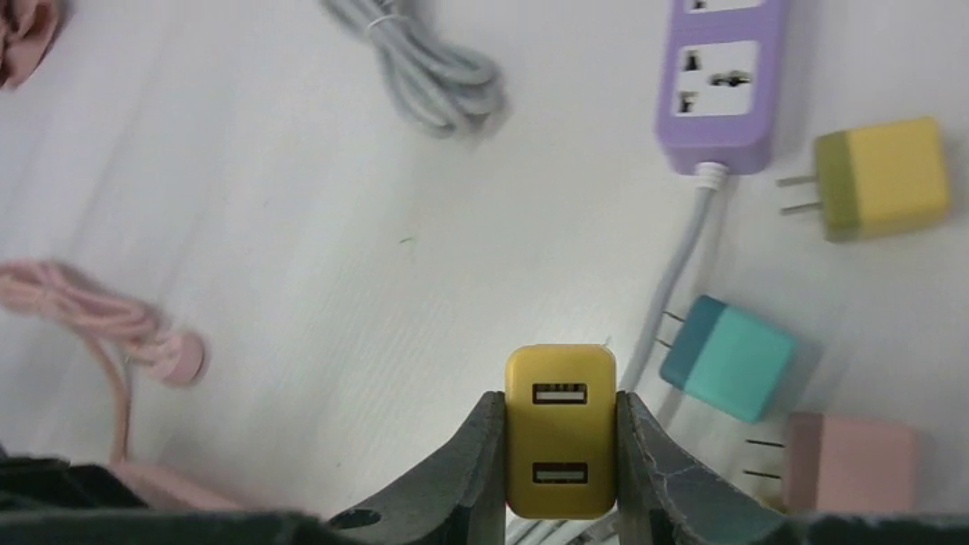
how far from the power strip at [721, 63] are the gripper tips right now 18.7cm.
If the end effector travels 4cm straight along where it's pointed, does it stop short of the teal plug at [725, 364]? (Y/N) Y.
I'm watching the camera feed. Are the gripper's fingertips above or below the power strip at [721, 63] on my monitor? Below.
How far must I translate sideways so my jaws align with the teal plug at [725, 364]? 6.5cm to the right.
